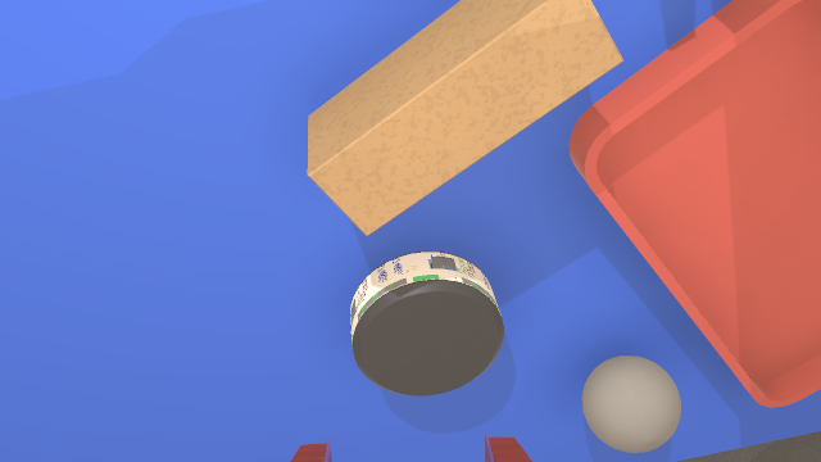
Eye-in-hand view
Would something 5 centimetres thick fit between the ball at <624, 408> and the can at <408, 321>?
yes
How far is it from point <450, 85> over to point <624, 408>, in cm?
~24 centimetres
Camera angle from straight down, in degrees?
~34°
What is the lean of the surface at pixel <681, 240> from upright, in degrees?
~90°
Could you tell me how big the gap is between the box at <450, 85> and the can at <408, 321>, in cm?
~6 centimetres
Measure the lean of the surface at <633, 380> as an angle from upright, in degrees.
~13°
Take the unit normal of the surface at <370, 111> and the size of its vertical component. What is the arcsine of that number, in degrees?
~0°
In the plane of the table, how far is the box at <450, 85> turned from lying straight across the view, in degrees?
~36°
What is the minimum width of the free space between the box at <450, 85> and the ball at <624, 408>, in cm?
~20 centimetres
